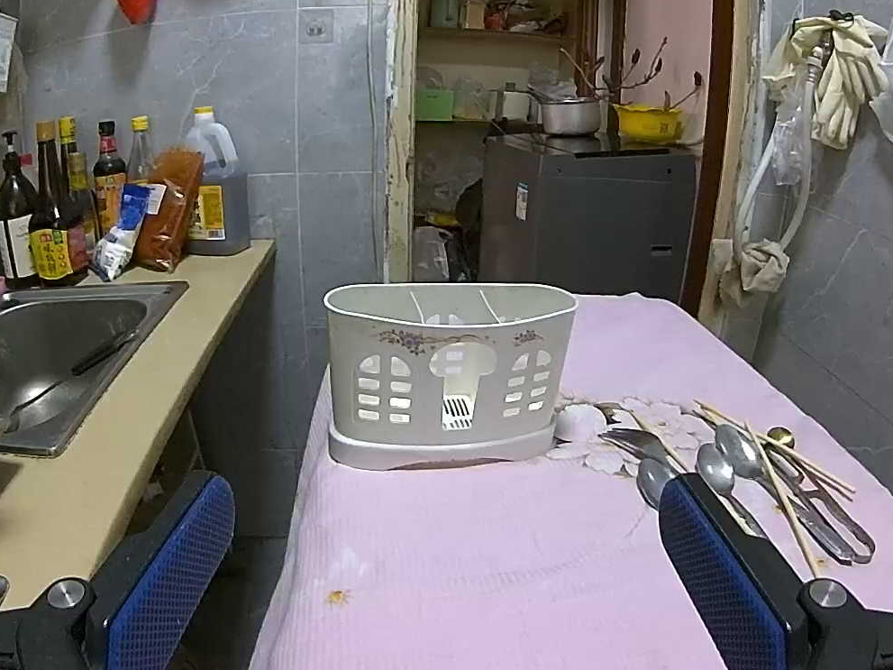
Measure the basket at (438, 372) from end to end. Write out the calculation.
True size: about 17.5 cm
Edge pixels: (331, 377), (560, 374)
Apparent size = sqrt((560 - 331)^2 + (377 - 374)^2) = 229 px
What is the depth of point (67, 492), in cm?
34.3
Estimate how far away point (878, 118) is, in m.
0.69
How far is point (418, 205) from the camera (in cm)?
219.5
